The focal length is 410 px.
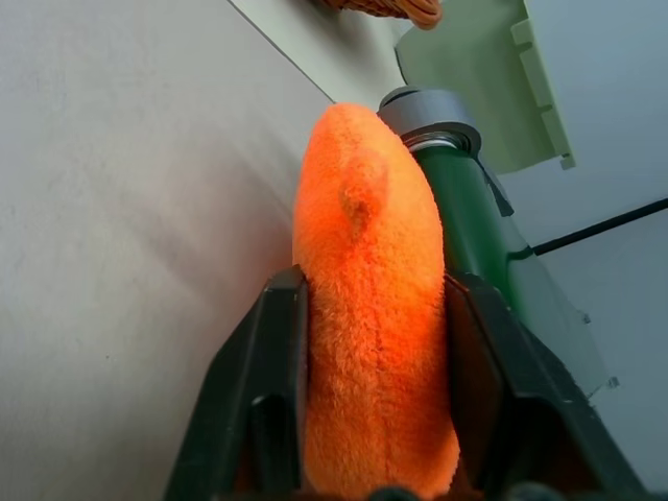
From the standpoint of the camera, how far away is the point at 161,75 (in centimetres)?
12.6

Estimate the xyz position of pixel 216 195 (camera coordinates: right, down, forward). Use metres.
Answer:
(-0.034, -0.016, 0.124)

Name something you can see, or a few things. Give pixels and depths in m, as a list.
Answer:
- toy (367, 304): 0.078 m

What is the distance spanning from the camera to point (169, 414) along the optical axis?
8.5 cm

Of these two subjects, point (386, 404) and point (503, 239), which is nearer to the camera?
point (386, 404)

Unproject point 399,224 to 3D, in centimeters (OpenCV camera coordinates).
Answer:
(1.4, -0.5, 8.4)

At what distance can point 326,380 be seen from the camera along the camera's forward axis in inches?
3.07

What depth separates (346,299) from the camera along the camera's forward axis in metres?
0.08

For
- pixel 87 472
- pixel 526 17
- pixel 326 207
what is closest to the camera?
pixel 87 472

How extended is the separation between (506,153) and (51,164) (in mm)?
590

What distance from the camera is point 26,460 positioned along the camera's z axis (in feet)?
0.21

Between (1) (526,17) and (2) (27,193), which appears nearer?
(2) (27,193)

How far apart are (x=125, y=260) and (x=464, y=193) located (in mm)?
85

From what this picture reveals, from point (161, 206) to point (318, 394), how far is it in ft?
0.20

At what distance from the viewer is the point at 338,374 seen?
7.7cm

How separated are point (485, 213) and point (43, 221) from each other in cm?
10.3

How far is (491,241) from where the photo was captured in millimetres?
103

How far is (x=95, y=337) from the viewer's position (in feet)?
0.26
